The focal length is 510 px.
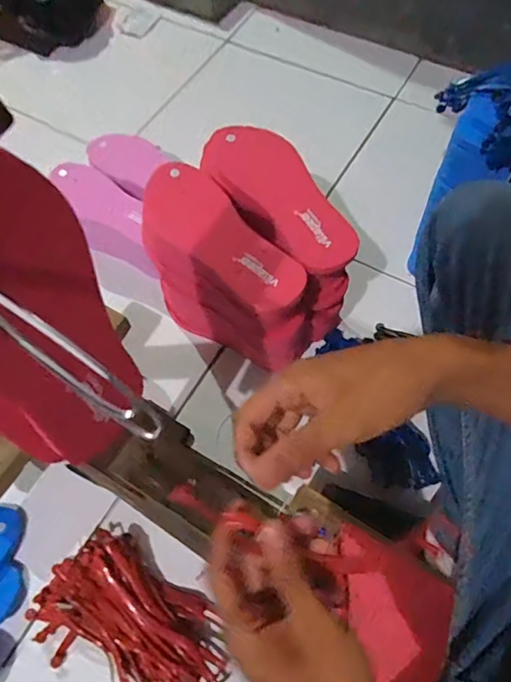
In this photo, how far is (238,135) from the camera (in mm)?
640

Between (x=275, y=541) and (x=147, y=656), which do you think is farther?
(x=147, y=656)

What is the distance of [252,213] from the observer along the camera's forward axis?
0.594 metres

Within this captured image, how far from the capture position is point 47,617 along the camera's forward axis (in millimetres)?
589

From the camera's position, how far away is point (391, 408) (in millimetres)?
281

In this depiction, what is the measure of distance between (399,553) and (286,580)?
1.000 ft

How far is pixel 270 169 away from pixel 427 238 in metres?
0.230

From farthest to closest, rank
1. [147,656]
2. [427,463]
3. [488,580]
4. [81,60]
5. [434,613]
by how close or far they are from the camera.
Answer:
[81,60] → [427,463] → [147,656] → [434,613] → [488,580]

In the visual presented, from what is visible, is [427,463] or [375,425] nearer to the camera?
[375,425]

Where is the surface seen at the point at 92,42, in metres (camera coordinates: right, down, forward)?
(-0.348, -0.638, 1.082)

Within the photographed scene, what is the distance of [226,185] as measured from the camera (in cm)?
61.0

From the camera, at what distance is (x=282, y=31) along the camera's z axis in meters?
1.080

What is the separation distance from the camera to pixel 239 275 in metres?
0.555

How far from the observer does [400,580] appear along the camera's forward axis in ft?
1.721

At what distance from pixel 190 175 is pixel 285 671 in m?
0.522

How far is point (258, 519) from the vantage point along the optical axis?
0.303 metres

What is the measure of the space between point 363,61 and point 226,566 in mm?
1039

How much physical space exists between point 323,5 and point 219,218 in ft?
2.449

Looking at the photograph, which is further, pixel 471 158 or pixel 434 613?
pixel 471 158

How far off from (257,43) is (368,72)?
0.789ft

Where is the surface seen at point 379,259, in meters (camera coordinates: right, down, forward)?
(0.201, -0.133, 0.819)

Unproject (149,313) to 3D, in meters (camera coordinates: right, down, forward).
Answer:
(-0.166, -0.043, 0.796)

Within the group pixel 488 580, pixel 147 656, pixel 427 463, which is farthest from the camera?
pixel 427 463
